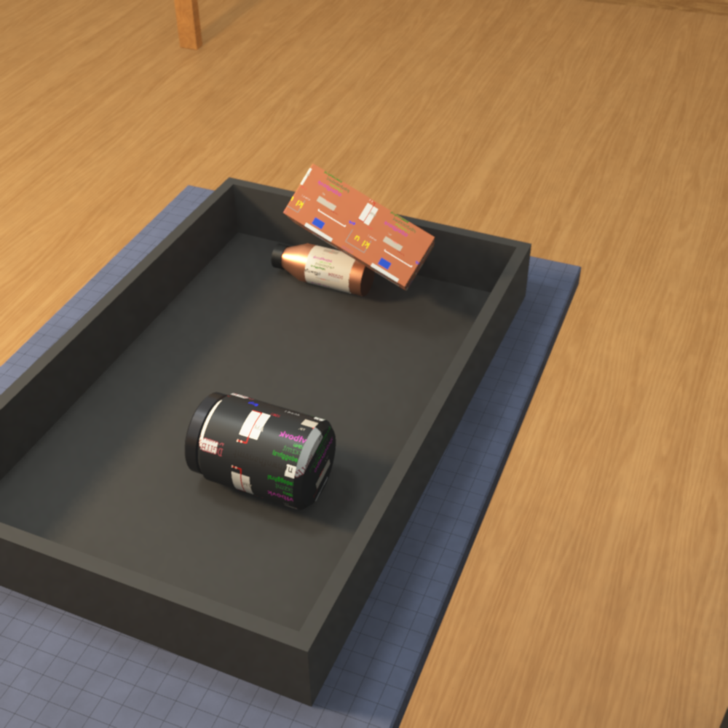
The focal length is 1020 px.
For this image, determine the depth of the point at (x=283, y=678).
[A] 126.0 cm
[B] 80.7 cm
B
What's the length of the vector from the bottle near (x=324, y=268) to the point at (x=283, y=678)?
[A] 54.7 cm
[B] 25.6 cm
A
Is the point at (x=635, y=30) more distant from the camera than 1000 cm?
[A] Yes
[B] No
B
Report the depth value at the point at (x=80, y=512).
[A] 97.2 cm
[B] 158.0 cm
A
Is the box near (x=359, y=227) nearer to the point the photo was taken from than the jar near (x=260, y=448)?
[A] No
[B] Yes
A
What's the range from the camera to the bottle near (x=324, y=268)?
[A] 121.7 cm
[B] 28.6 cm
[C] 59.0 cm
A
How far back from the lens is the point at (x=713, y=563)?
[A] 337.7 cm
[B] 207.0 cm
B
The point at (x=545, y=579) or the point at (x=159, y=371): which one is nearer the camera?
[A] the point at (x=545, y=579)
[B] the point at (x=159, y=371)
B
